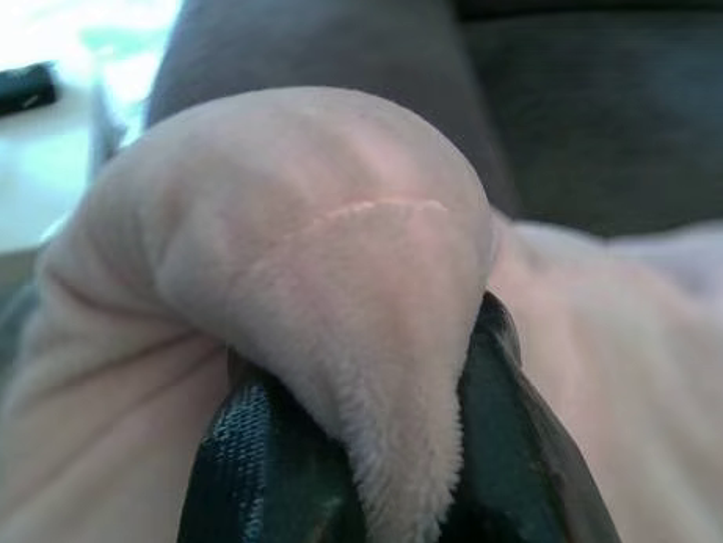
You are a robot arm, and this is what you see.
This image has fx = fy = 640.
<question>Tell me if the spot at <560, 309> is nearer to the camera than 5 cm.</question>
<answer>No</answer>
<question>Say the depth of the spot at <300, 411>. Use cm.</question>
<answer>The spot at <300, 411> sits about 6.1 cm away.</answer>
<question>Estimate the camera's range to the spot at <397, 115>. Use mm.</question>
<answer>Somewhere near 78 mm.</answer>
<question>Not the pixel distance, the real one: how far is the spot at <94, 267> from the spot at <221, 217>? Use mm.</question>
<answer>46 mm or so.</answer>
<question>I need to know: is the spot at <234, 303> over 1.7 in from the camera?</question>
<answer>Yes</answer>
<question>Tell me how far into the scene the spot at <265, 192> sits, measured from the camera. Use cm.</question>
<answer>Somewhere near 6.5 cm.</answer>
